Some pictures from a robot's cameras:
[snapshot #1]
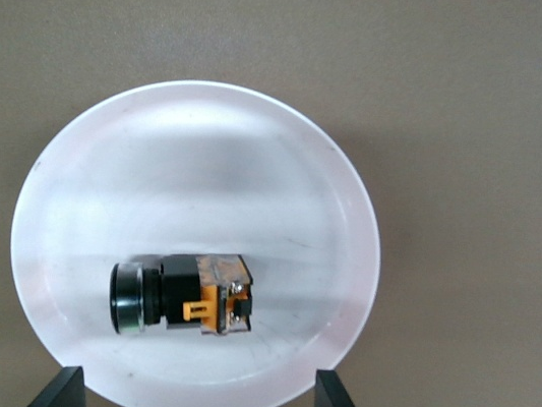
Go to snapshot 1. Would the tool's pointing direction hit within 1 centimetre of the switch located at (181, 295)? Nope.
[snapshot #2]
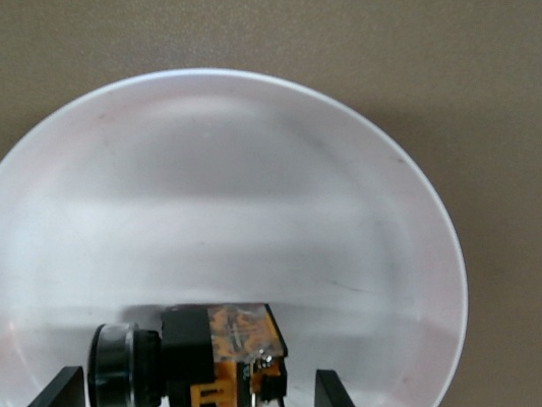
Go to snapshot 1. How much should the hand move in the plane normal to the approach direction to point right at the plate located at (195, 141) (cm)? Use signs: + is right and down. (-0.5, -10.2)
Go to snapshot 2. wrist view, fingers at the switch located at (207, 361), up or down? up
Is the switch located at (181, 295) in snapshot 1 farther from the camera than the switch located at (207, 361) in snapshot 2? Yep.
